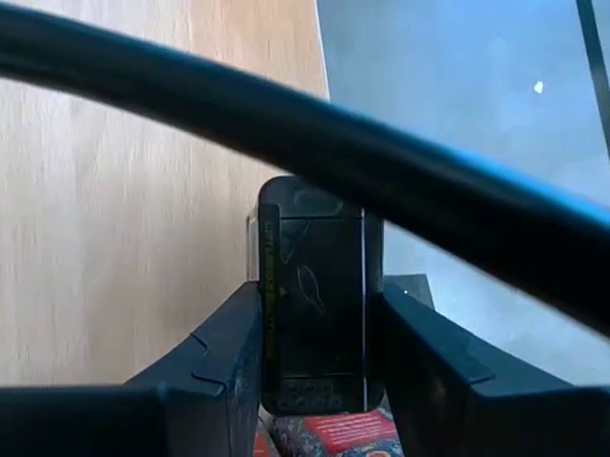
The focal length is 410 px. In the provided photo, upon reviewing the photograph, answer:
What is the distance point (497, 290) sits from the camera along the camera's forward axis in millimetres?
1348

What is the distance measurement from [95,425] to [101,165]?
0.532 ft

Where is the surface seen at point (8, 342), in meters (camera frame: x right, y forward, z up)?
(-0.118, 0.155, -0.045)

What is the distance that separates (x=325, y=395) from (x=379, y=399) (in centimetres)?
1.2

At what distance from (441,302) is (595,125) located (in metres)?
0.918

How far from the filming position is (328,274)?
9.4cm

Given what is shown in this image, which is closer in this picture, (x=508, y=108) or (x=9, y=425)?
(x=9, y=425)

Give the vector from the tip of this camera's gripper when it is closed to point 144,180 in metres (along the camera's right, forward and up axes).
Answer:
(-0.075, 0.068, 0.040)

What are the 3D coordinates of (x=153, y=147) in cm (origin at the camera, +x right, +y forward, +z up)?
(-6.8, 18.0, 3.6)

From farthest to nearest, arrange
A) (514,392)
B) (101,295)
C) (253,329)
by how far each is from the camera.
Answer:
(101,295) → (253,329) → (514,392)

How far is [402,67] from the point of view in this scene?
134.9 centimetres

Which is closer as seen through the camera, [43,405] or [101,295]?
[43,405]

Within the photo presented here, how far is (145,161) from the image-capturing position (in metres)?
0.179

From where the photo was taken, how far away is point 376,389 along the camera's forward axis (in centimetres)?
9.5

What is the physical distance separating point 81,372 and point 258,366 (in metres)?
0.112

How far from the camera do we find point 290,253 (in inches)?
3.71

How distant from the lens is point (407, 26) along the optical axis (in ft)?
4.514

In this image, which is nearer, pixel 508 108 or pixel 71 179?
pixel 71 179

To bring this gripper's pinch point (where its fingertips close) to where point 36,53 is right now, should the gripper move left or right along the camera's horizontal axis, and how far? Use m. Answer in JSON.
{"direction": "left", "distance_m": 0.039}

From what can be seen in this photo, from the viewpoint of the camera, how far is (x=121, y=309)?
0.552 feet

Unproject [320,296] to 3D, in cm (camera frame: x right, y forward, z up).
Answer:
(0.3, 9.4, -1.6)

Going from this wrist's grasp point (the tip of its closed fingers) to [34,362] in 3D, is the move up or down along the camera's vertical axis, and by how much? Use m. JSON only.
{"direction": "down", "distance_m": 0.035}

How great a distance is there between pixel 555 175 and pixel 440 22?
2.171 feet

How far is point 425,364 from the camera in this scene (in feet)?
0.241

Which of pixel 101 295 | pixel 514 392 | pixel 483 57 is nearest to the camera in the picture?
pixel 514 392

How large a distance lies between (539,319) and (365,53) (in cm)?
102.7

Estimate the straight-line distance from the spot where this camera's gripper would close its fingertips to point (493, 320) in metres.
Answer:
1.383
